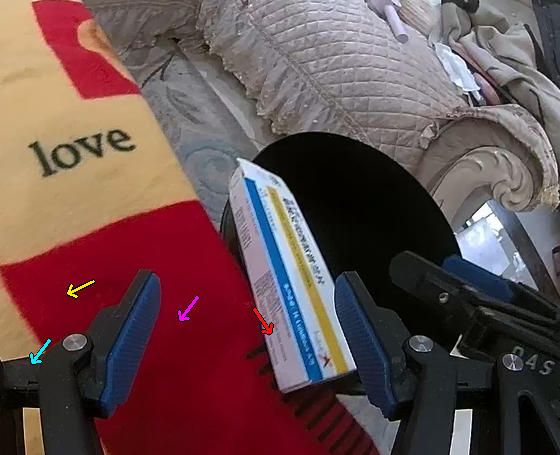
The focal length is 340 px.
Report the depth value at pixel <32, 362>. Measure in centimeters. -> 6.7 cm
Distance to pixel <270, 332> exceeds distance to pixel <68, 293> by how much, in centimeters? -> 2.8 cm
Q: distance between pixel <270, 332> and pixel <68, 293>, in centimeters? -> 8.7 cm
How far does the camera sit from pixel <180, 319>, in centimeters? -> 13.4 cm
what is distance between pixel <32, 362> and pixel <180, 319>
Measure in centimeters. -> 7.1 cm
